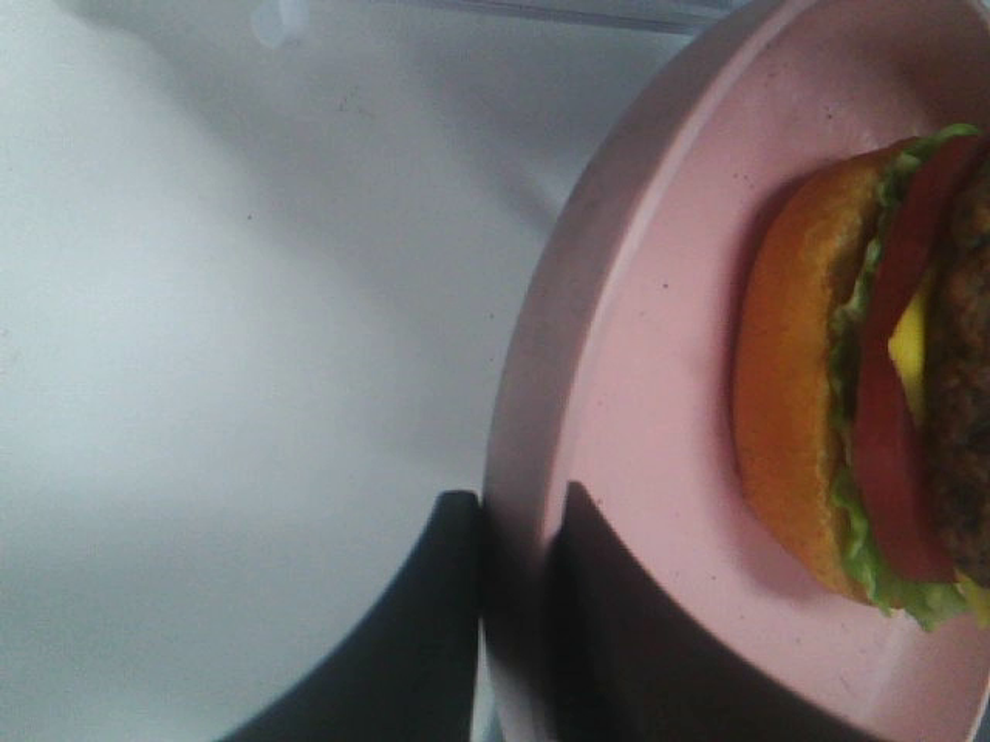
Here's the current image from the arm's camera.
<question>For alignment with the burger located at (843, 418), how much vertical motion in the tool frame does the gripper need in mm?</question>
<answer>up 7 mm</answer>
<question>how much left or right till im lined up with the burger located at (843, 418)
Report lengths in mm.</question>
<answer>right 65 mm</answer>
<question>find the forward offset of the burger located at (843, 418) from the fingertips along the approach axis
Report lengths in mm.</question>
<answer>28 mm</answer>
